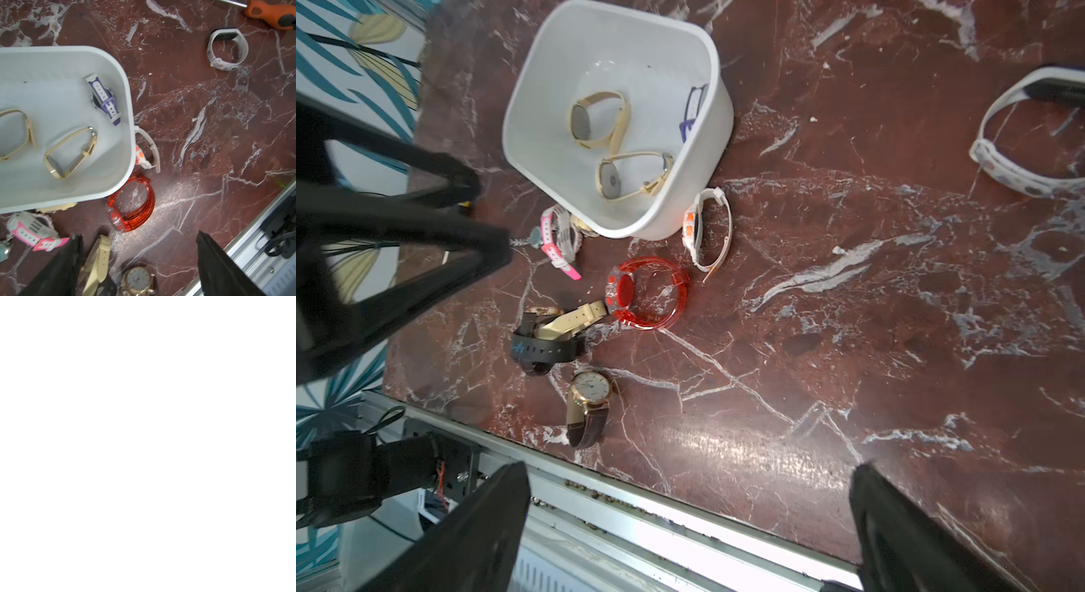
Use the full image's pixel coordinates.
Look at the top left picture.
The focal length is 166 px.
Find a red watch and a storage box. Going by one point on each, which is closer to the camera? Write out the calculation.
Red watch: at (131, 202), depth ≈ 26.2 cm
Storage box: at (6, 50), depth ≈ 18.1 cm
Depths: 18.1 < 26.2
Closer to the camera: storage box
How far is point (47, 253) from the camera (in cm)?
24.3
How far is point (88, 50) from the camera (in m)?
0.189
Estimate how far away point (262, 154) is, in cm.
29.7
